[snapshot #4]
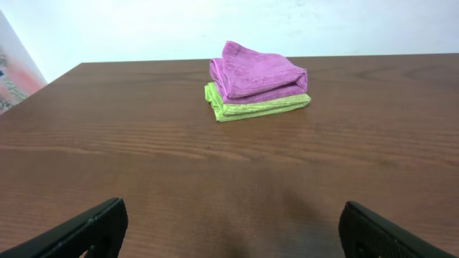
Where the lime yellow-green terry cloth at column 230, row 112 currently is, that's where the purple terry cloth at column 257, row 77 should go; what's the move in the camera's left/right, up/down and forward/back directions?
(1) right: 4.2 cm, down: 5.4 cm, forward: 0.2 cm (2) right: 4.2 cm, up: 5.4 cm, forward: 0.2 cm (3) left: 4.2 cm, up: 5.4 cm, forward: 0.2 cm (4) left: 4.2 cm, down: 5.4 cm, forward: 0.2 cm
4
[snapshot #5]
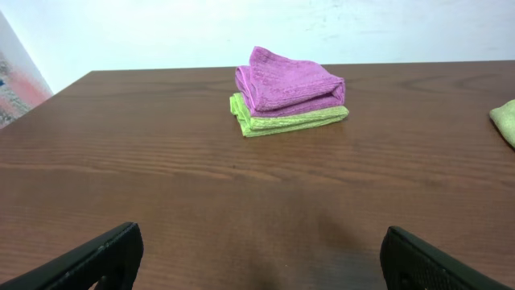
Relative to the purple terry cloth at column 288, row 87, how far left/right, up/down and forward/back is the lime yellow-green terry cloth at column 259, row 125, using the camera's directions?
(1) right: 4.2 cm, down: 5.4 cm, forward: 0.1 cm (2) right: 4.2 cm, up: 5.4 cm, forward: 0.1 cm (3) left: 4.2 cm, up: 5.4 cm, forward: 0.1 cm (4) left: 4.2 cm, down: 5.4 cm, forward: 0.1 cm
4
